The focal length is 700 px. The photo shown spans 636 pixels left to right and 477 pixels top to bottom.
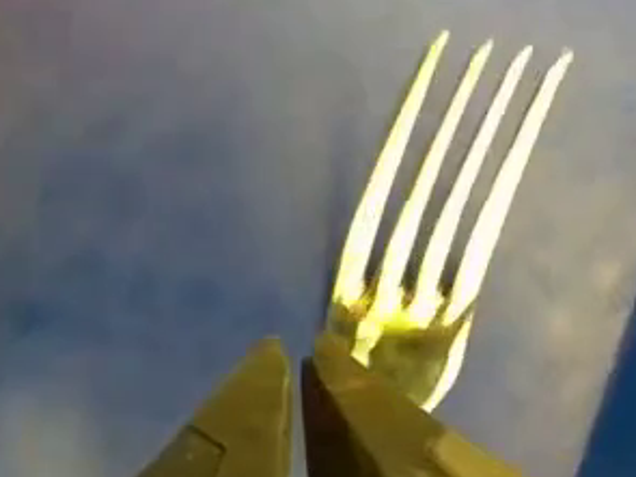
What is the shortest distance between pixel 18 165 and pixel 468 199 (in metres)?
0.09

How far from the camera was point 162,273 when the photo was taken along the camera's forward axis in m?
0.13

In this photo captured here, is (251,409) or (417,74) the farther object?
(417,74)

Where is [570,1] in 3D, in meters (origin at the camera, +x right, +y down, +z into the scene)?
(0.049, -0.046, 0.143)

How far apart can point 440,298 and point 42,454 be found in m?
0.08

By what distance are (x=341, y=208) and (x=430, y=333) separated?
0.03 metres

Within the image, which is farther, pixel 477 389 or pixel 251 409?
pixel 477 389

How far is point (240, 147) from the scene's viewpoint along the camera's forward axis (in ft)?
0.43

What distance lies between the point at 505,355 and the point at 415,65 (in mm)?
59

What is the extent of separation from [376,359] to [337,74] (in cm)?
5.5

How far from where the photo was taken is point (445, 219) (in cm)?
14.0

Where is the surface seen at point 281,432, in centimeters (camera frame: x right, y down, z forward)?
(-0.4, 2.0, 7.3)

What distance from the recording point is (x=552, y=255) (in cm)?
14.4

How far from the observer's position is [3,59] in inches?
4.93

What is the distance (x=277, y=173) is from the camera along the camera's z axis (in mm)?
134

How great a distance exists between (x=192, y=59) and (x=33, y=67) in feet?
0.10

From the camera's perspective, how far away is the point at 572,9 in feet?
0.47

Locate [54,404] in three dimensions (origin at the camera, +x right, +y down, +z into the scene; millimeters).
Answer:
(-50, 31, 127)

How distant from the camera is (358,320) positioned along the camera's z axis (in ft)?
0.45

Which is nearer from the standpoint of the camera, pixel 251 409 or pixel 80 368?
pixel 251 409

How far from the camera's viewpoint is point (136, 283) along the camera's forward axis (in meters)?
0.13
